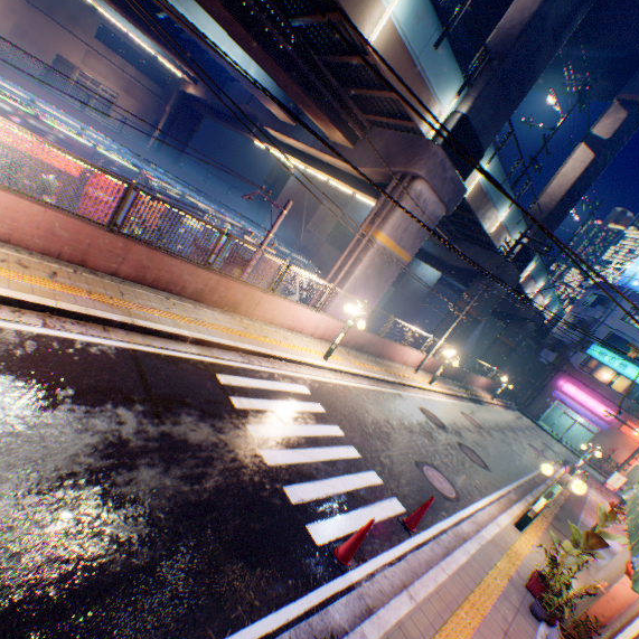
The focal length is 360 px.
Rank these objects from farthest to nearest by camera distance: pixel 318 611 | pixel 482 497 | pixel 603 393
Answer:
pixel 603 393 → pixel 482 497 → pixel 318 611

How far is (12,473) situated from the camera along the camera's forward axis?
12.5ft

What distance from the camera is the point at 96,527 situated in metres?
3.89

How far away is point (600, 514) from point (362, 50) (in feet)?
48.6

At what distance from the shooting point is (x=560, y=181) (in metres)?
24.9

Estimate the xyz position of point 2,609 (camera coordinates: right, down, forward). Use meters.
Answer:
(-2.60, 2.37, 2.94)

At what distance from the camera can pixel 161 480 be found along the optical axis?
16.0 ft

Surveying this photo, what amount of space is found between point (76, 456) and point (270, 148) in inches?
983

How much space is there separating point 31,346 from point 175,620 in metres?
4.38

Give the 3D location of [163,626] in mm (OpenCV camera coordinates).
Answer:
(-1514, 2969, 3524)

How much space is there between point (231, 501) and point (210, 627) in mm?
1614

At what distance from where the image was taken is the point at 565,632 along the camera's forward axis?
667 centimetres

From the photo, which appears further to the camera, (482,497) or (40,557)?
(482,497)

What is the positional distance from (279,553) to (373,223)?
45.7 feet

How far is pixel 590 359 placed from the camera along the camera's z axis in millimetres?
37009

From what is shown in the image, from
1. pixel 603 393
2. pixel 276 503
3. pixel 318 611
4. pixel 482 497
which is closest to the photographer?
pixel 318 611

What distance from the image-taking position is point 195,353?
8268 millimetres

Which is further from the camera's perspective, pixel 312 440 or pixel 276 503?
pixel 312 440

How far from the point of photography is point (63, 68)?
3679 centimetres

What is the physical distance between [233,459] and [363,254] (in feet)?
39.8

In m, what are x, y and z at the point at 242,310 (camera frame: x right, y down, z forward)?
(-2.50, -0.30, 11.48)

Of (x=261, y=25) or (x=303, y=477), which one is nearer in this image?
(x=303, y=477)

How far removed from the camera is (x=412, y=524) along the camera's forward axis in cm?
745
